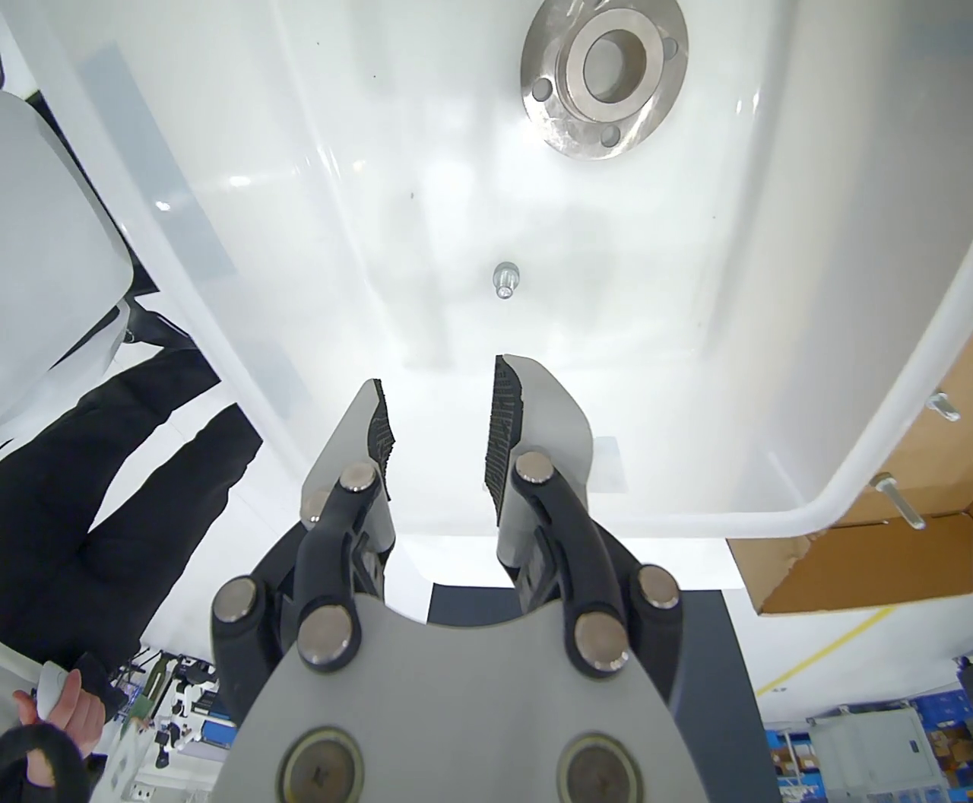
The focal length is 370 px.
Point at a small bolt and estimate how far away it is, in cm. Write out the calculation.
Position in the image: (505, 280)
Edges: (505, 261), (505, 299)
Size in the image = 299 - 261 = 38 px
True size ≈ 1.7 cm
Depth = focal length × true size / size in the image = 370 × 1.7 / 38 = 16.6 cm
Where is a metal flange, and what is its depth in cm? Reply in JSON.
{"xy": [605, 77], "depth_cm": 11.9}
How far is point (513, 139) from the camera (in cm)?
14.0
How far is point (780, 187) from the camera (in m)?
0.135
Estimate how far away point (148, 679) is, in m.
3.859
